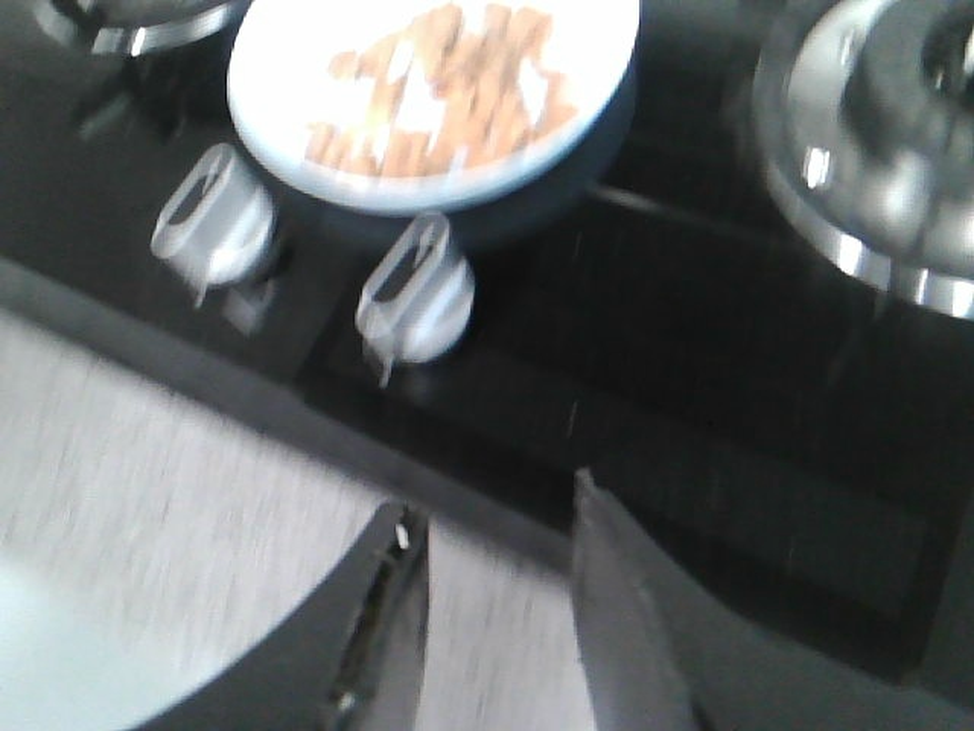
Q: Does reaching the plate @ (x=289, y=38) mean moving the hand left or right?
A: Left
Q: How far up or down in the gripper frame must the TCP shift to be aligned with the plate (centimetres)? A rough figure will do.
A: Up by 8 cm
Q: What advance is still needed to bring the fingertips level with the plate (centimetres)? A rough figure will do.
A: Around 30 cm
